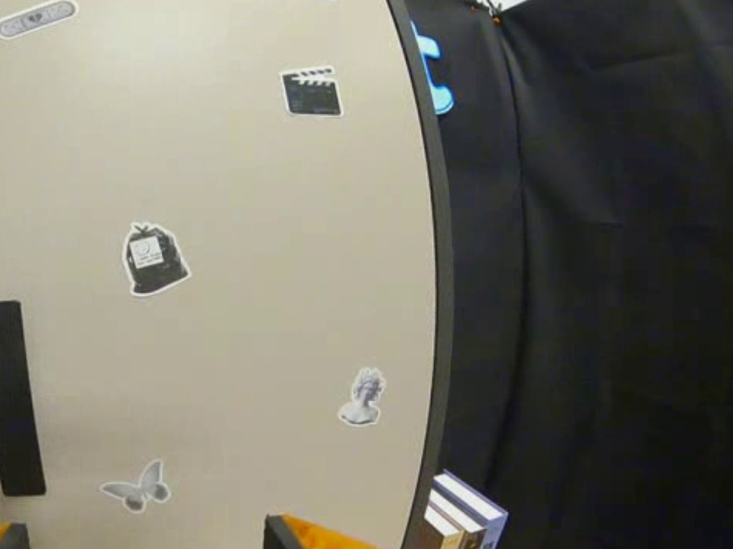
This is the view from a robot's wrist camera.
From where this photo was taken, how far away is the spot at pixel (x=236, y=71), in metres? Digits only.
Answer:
0.313
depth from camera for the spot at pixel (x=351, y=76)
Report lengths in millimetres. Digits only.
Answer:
356
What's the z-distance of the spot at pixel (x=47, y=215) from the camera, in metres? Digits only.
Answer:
0.254
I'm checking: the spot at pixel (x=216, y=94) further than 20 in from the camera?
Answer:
No.
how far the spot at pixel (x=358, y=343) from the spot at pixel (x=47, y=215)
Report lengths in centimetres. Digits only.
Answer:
23.3
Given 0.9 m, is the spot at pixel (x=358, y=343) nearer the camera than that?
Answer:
Yes.
